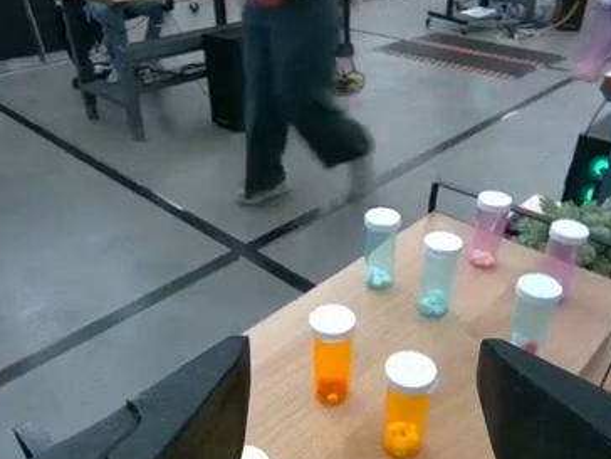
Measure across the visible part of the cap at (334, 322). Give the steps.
Physical span ≈ 2.6 cm
Opposite edges: (309, 322), (355, 322)
Span in the image = 355 - 309 = 46 px
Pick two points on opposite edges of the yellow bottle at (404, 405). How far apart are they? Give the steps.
Physical span ≈ 2.2 cm
Opposite edges: (387, 405), (429, 406)
Span in the image = √((429 - 387)² + (406 - 405)²) = 42 px
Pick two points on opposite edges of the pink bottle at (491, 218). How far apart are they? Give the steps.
Physical span ≈ 6.5 cm
Opposite edges: (486, 268), (495, 191)
Span in the image = √((495 - 486)² + (268 - 191)²) = 78 px
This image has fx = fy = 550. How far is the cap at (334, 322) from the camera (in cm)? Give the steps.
Depth = focal length · physical span / span in the image = 550 · 2.6 / 46 = 31.1 cm
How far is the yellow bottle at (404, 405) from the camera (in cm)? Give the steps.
Depth = focal length · physical span / span in the image = 550 · 2.2 / 42 = 28.8 cm
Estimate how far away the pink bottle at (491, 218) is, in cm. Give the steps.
Depth = focal length · physical span / span in the image = 550 · 6.5 / 78 = 45.8 cm
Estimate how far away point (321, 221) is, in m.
2.471
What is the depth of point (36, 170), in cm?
292.4
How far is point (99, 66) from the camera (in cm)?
357.1
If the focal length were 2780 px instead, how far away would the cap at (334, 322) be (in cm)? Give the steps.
Depth = focal length · physical span / span in the image = 2780 · 2.6 / 46 = 157.1 cm
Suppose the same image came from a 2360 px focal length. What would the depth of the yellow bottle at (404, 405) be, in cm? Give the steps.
Depth = focal length · physical span / span in the image = 2360 · 2.2 / 42 = 123.6 cm
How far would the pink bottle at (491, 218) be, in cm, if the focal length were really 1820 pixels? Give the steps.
Depth = focal length · physical span / span in the image = 1820 · 6.5 / 78 = 151.7 cm
